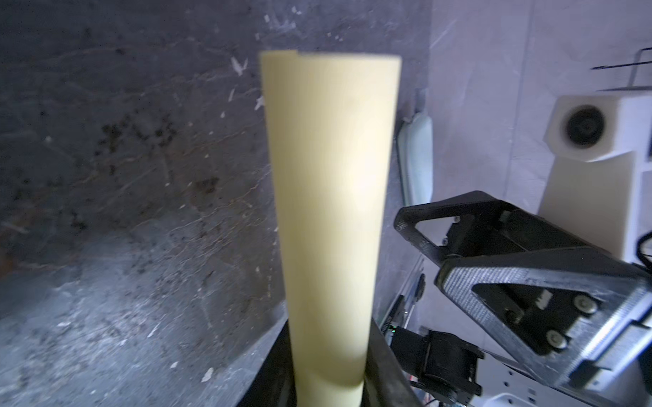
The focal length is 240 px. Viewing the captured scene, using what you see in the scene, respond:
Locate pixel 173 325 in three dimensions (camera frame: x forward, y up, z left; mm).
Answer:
(133, -62, 83)

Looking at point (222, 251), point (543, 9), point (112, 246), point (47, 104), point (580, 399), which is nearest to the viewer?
point (47, 104)

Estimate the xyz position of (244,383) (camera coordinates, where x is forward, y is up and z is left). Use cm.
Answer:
(18.2, -12.4, 6.1)

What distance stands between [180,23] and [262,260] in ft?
0.465

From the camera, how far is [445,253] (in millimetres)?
181

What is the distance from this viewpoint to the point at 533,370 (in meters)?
0.122

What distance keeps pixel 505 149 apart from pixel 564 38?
21.0 cm

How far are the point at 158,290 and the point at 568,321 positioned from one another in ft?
0.675

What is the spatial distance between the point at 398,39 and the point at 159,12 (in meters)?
0.347

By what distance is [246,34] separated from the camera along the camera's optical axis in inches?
5.73

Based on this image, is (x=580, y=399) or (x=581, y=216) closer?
(x=581, y=216)

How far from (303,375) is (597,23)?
27.57 inches

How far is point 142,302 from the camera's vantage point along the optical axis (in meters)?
0.120

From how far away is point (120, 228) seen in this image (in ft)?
0.355

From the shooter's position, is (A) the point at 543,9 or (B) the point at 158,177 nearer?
(B) the point at 158,177

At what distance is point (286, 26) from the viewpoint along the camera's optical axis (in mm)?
170

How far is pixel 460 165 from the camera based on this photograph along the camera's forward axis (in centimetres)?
59.8

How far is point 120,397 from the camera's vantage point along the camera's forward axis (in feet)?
0.387

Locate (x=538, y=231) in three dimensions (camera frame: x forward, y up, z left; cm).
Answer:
(14.7, -1.6, -13.3)

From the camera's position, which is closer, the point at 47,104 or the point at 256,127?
the point at 47,104

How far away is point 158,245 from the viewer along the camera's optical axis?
4.79 inches

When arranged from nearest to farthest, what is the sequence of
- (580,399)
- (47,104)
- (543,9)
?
(47,104), (580,399), (543,9)
